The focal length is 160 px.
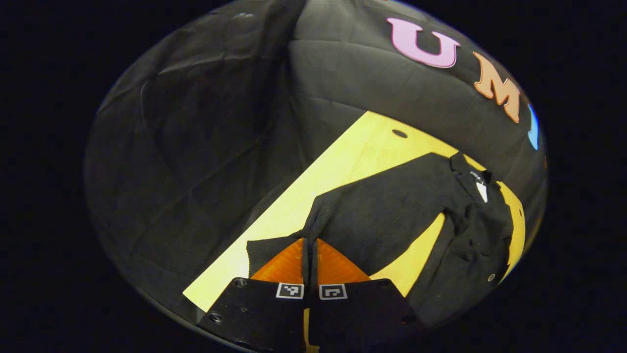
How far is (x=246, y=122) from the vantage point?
450 mm

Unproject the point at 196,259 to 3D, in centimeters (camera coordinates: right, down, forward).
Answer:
(-46.2, 36.2, 39.8)

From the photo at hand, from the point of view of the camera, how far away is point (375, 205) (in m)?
0.20

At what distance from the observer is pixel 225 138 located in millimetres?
394

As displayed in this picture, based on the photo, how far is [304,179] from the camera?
9.07 inches

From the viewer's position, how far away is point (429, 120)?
1.461 feet

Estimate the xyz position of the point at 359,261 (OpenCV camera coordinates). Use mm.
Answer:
(50, 102, 141)

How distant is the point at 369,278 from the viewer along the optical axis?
0.07 m

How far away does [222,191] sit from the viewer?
460mm

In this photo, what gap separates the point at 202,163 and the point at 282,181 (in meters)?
0.46

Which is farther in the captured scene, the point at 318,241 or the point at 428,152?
the point at 428,152

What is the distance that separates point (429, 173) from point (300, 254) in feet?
1.00

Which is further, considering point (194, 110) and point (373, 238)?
point (194, 110)

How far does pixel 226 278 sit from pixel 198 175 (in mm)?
353

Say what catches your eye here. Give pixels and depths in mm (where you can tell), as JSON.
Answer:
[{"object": "pale wooden table", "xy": [352, 157], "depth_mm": 279}, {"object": "black button-front garment", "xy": [470, 235]}]

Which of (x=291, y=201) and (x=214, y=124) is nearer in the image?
(x=291, y=201)

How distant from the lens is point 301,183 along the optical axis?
0.737 feet

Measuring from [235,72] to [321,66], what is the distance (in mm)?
369
